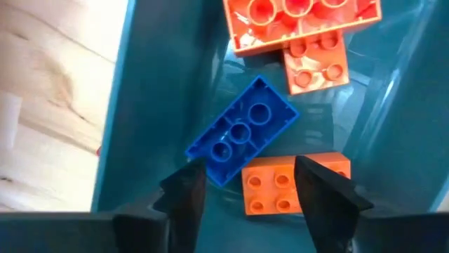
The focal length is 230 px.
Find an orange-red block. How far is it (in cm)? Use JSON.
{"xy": [316, 60], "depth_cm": 12.1}
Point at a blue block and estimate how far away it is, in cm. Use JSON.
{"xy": [259, 114], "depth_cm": 13.0}
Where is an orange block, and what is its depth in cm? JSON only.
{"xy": [269, 23], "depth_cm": 10.2}
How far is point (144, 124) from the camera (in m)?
0.10
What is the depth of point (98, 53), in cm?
16.0
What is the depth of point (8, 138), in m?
0.18
